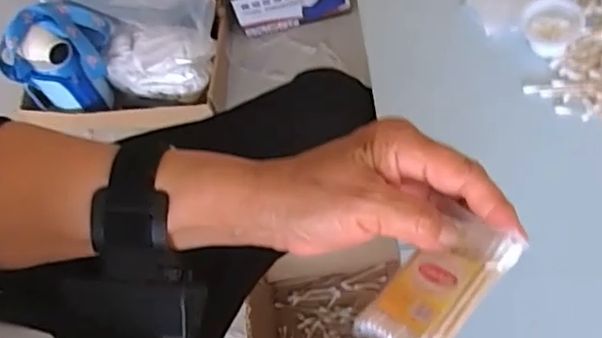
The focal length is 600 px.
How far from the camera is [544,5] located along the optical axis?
1.650 ft

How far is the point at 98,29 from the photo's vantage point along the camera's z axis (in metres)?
0.998

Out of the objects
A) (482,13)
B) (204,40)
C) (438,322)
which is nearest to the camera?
(438,322)

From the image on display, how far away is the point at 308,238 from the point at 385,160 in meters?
0.054

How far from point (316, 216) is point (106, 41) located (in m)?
0.827

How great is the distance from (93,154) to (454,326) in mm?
198

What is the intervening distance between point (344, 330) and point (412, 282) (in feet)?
1.957

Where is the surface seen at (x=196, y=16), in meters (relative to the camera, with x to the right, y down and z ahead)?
(-0.151, -0.227, 0.932)

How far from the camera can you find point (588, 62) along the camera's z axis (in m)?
0.489

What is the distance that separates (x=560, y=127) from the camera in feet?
1.572

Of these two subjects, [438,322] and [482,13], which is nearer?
[438,322]

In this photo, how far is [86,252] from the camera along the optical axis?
1.090 feet

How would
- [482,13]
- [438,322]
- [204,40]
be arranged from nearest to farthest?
[438,322]
[482,13]
[204,40]

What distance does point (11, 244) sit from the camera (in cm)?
31.5

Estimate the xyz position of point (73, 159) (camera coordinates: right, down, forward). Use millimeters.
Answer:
(-110, -5, 320)

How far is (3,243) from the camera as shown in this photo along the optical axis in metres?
0.315

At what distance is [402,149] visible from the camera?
0.960ft

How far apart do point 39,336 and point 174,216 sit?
0.370 ft

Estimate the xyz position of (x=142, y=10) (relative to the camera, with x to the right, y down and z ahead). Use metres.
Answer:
(-0.226, -0.232, 0.927)

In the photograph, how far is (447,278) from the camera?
0.291 m

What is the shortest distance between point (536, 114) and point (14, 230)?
38.6cm
